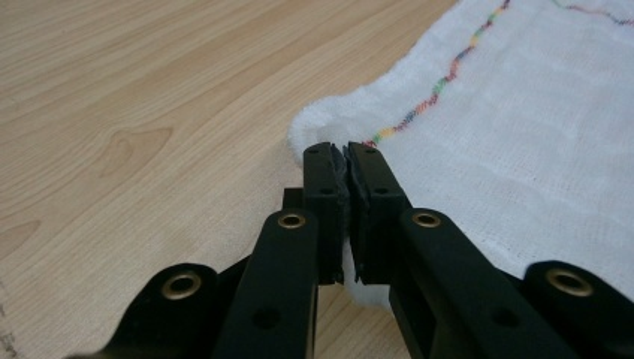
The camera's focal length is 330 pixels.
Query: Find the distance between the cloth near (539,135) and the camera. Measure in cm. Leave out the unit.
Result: 17.1
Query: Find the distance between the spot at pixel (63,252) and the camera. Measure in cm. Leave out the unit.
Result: 12.8
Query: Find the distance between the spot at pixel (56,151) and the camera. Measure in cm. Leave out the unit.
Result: 15.1
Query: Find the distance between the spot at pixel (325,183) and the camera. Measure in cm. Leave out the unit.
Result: 8.7
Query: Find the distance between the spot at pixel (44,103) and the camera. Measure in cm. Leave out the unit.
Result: 16.5
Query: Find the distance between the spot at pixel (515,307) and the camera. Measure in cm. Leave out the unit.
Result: 5.2
